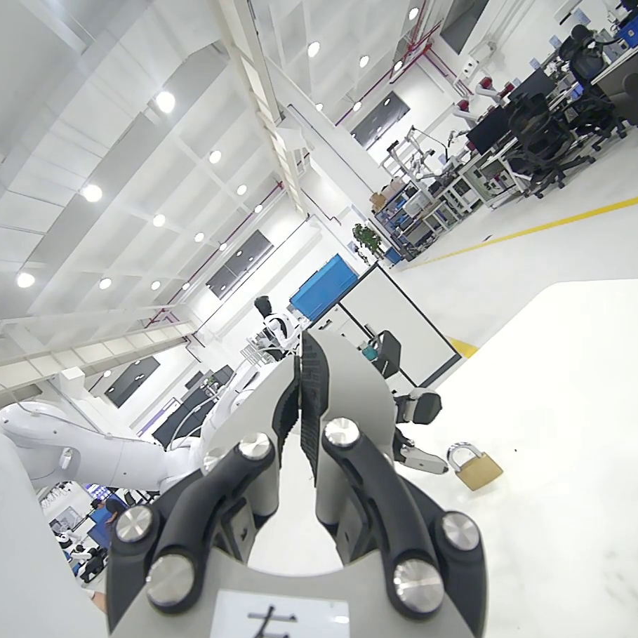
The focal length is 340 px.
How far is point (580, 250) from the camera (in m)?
2.078
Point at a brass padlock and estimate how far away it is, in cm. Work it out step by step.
Pixel: (481, 469)
Edge pixels: (458, 477), (483, 452)
Size in the image = sqrt((483 - 458)**2 + (477 - 452)**2) = 35 px
Physical size ~ 4.2 cm
Depth = focal length * physical size / size in the image = 340 * 4.2 / 35 = 40.8 cm
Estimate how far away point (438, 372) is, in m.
2.281
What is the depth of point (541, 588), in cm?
26.5
